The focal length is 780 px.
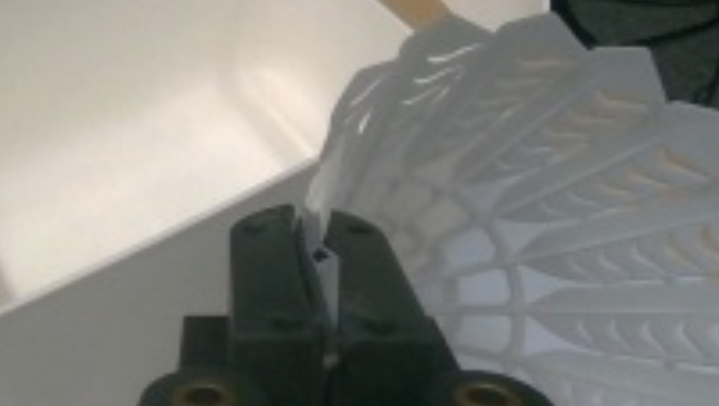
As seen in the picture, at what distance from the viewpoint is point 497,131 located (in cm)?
16.5

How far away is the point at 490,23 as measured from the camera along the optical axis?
310 millimetres

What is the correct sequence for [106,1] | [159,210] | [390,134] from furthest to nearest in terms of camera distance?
1. [159,210]
2. [106,1]
3. [390,134]

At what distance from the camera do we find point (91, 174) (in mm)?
392

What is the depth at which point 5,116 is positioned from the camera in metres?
0.36

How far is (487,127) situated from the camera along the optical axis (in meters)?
0.16

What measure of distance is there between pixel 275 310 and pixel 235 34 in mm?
357

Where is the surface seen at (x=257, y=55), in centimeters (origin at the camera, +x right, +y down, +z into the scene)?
(-5.8, -8.1, 43.1)

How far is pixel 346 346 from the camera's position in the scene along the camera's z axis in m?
0.08

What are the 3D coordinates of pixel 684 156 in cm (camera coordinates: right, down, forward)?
(5.8, -0.8, 15.4)

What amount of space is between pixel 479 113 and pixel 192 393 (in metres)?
0.10

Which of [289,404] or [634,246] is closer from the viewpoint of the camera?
[289,404]

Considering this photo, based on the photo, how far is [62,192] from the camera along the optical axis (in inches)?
15.07

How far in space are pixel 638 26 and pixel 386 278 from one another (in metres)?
1.58

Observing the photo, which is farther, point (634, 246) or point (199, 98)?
point (199, 98)

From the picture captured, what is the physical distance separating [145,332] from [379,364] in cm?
17.3

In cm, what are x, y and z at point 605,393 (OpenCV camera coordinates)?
(4.7, 3.7, 16.2)

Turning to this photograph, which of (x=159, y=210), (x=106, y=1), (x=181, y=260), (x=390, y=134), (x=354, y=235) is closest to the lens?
(x=354, y=235)

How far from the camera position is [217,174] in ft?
1.32

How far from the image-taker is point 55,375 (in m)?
0.22

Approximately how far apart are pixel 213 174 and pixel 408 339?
1.090 ft

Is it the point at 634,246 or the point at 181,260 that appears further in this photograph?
the point at 181,260

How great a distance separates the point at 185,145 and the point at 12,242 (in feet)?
0.34
